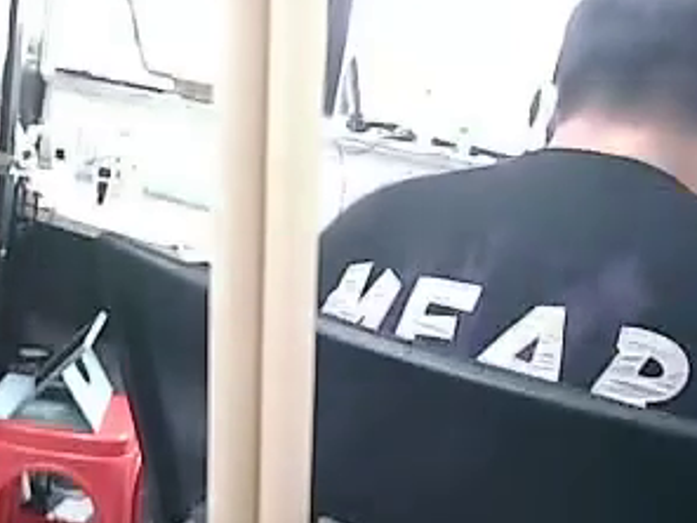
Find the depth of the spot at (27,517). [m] 1.655
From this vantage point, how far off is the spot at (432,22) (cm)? 210.2
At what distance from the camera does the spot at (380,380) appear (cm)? 58.3
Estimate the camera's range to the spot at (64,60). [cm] 236.2
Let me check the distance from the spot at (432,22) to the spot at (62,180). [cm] 76.1
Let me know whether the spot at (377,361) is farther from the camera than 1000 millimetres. No
